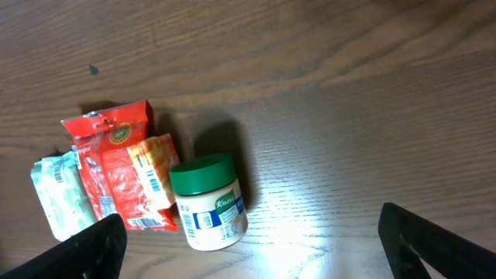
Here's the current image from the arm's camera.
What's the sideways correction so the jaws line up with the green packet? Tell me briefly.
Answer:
Looks like 257 millimeters left.
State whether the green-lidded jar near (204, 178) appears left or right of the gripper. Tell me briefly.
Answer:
Left.
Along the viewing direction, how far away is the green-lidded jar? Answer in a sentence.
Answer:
I'd say 232 millimeters.
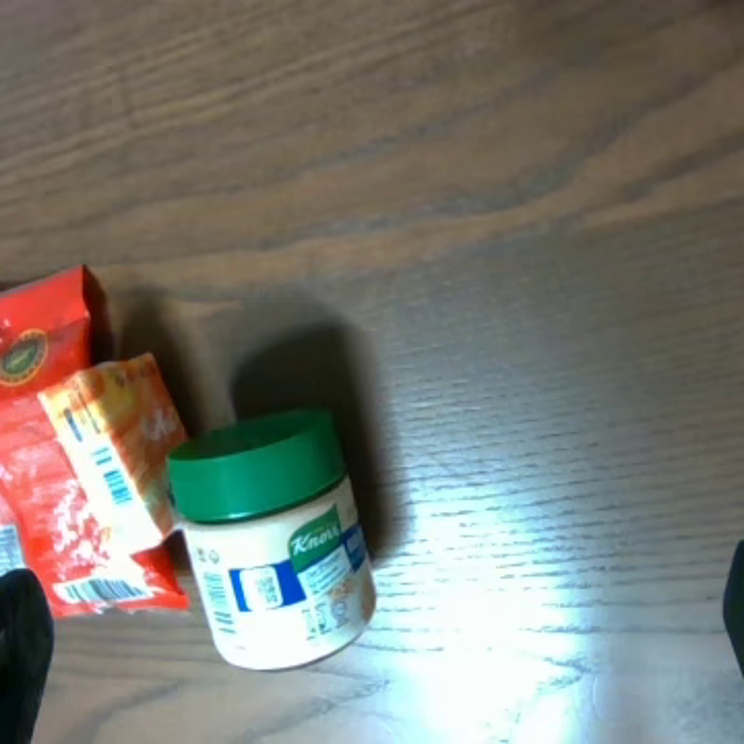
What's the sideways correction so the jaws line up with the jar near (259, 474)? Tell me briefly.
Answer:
Looks like 39 millimeters left.
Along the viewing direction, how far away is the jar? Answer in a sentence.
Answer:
I'd say 231 millimeters.
